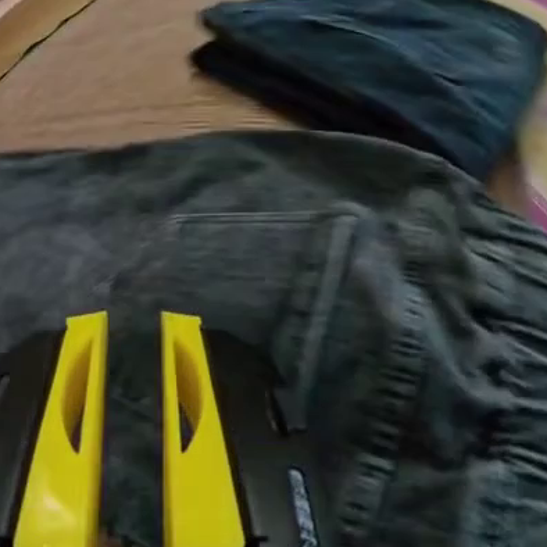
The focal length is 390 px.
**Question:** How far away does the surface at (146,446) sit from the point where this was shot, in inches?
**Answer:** 8 inches

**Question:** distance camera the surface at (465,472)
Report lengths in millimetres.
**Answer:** 145 millimetres

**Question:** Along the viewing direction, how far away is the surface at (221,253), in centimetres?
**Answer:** 24 centimetres

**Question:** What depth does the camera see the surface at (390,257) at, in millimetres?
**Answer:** 212 millimetres

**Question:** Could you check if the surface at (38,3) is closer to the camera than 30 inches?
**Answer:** no

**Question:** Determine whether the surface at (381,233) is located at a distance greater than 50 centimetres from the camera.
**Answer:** no

